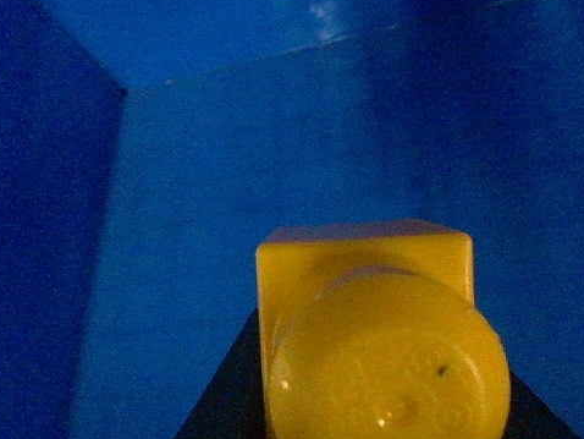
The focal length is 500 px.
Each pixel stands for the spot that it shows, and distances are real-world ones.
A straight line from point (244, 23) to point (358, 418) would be 28.7cm long.
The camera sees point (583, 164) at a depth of 24.9cm.
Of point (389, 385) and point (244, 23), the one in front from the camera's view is point (389, 385).
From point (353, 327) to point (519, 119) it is 24.9cm.
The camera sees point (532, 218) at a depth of 24.6cm.
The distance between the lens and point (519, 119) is 26.9cm.
